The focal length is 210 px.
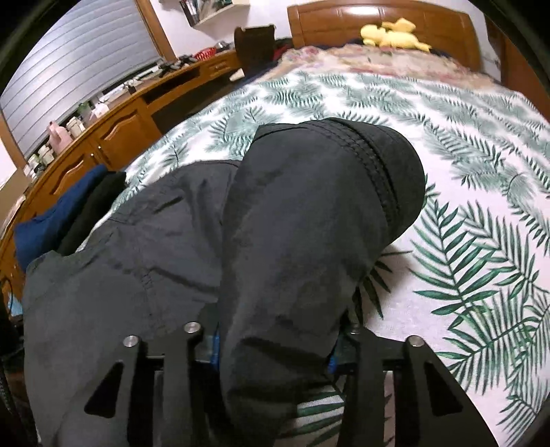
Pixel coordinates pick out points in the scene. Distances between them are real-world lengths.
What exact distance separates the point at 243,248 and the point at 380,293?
99 mm

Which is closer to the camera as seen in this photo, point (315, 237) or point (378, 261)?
point (315, 237)

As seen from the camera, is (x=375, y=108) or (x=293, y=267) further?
(x=375, y=108)

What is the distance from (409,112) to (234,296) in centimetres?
40.6

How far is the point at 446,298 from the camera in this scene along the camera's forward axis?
4.22 inches

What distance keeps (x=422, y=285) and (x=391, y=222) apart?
0.068 meters

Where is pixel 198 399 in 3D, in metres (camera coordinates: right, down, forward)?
(-0.022, 0.048, 0.047)

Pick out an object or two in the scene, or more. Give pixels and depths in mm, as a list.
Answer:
- garment (275, 224): 81 mm

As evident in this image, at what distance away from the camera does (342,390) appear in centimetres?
9.6

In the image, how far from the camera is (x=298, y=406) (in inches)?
3.78

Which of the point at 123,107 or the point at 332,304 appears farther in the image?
the point at 123,107

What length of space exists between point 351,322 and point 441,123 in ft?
1.218

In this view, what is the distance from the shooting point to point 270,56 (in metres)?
0.954

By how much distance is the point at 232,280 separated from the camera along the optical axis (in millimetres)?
85

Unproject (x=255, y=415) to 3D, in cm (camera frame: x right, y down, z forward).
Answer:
(-0.7, 7.5, 6.7)

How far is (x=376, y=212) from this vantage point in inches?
3.33

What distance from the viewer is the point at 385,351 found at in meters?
0.066

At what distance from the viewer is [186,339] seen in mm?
70
